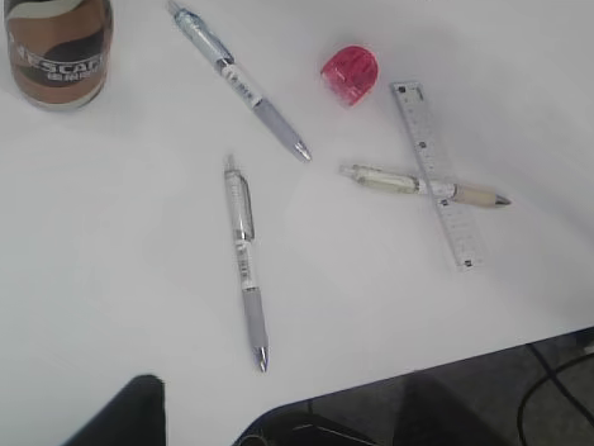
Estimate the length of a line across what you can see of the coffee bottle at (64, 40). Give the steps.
Physical size ≈ 5.4 cm
Edge pixels: (8, 40), (110, 40)
Apparent size = 110 - 8 = 102 px
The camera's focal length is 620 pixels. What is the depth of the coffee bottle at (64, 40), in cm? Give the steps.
Distance = focal length × physical size / apparent size = 620 × 5.4 / 102 = 32.8 cm
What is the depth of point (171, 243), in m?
0.410
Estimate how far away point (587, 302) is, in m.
0.518
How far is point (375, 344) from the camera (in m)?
0.445
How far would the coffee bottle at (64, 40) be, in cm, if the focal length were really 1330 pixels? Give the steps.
Distance = focal length × physical size / apparent size = 1330 × 5.4 / 102 = 70.4 cm
